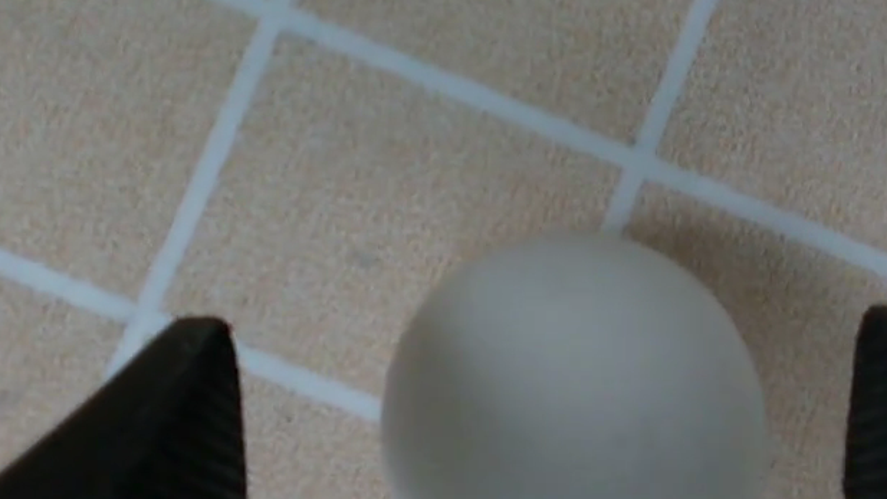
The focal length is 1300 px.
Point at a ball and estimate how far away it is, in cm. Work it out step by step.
Position in the image: (575, 446)
Edges: (384, 399), (761, 399)
Size in pixels = 761 - 384 = 377 px
Physical size ≈ 4.0 cm
Depth = focal length * physical size / size in pixels = 1300 * 4.0 / 377 = 13.8 cm
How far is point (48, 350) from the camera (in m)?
0.154
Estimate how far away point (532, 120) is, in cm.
15.8
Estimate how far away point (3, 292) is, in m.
0.154
